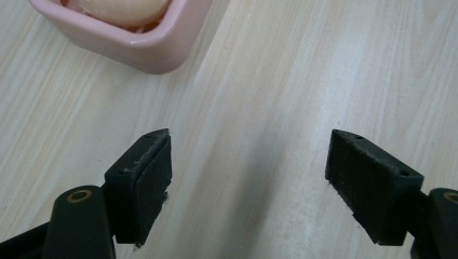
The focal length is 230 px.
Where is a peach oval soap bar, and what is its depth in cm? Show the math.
Location: (124, 13)
Edge pixels: (90, 12), (162, 12)
Size in the image = 162 - 90 = 72 px
Actual size ≈ 3.7 cm
Depth = focal length × actual size / size in the image = 230 × 3.7 / 72 = 11.8 cm
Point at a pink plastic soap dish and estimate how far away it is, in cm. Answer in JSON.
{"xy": [151, 46], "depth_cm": 11.9}
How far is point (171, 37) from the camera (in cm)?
12.1
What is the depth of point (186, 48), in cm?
14.2
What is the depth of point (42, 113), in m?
0.143
